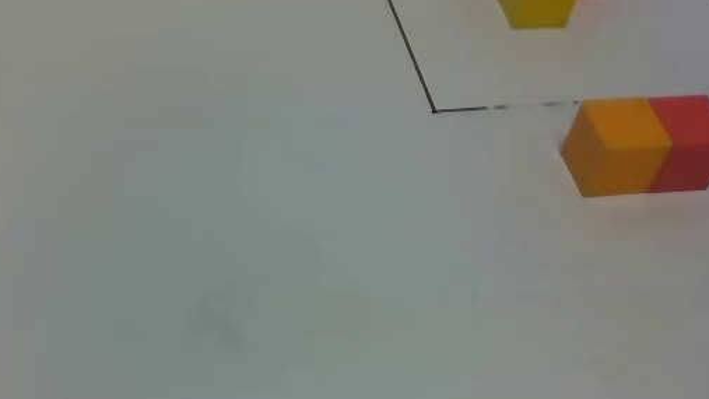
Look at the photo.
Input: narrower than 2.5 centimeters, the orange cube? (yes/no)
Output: No.
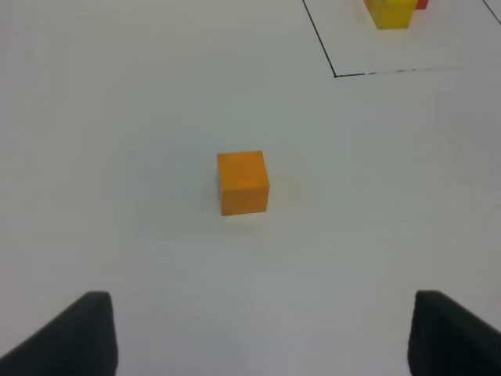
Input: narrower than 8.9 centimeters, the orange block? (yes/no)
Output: Yes.
